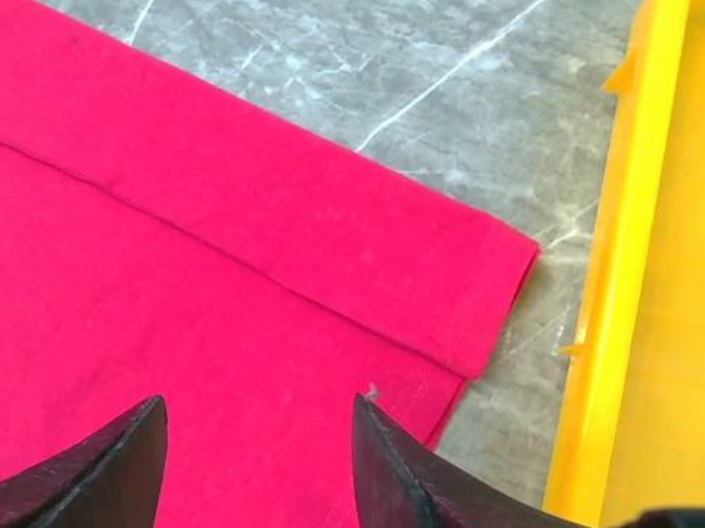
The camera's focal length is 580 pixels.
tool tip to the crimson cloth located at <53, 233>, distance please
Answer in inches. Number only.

7.7

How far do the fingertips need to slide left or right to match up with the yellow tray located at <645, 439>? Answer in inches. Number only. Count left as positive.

-6.6

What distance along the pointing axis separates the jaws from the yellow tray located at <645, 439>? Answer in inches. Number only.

2.0

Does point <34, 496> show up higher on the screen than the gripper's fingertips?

no

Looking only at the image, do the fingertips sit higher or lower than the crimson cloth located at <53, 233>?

lower

